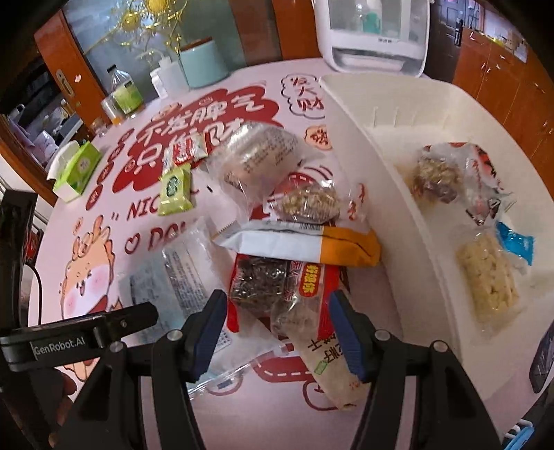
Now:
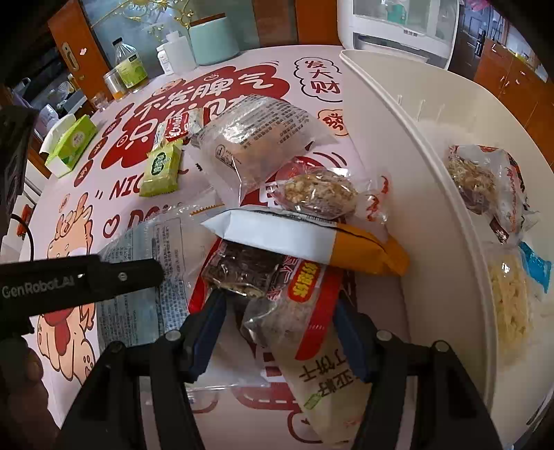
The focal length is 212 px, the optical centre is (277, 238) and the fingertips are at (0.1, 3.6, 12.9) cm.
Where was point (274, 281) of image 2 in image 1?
[286, 286]
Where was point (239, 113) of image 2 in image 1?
[239, 141]
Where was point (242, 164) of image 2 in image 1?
[247, 186]
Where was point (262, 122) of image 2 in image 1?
[260, 149]
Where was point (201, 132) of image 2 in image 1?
[208, 158]
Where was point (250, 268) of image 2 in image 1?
[266, 279]
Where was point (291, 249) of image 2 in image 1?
[291, 255]
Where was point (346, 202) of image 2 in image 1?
[331, 208]
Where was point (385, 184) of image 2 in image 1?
[362, 189]
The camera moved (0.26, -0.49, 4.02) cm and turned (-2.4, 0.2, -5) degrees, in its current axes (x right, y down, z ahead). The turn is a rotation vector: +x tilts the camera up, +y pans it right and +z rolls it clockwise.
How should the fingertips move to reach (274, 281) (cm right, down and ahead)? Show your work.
Same point in image 1: (286, 286)
Lens distortion: small
Without the rotation = (286, 286) rotated by (2.4, -0.2, 5) degrees = (281, 277)
Disparity in x = 281 - 274 = 7 px, too small to triangulate
Depth by eye ~ 11.3 cm
Right of the camera = (x - centre x) * depth / focal length = (274 - 277) * 11.3 / 212 = -0.2 cm
Down from the camera = (y - centre y) * depth / focal length = (281 - 238) * 11.3 / 212 = 2.3 cm
From the fingertips = (right, down, depth) - fingertips = (-0.2, 2.3, 11.3) - (0.1, 3.6, 12.9) = (-0.3, -1.3, -1.6) cm
Would closing now pinch that exact spot? maybe
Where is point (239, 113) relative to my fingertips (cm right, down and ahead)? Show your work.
Same point in image 1: (239, 141)
Lens distortion: too large to triangulate
Depth by eye ~ 16.4 cm
Right of the camera ~ -3.4 cm
Down from the camera ~ -11.2 cm
From the fingertips = (right, down, depth) - fingertips = (-3.4, -11.2, 16.4) - (0.1, 3.6, 12.9) = (-3.5, -14.8, 3.5) cm
Would closing now pinch that exact spot? no
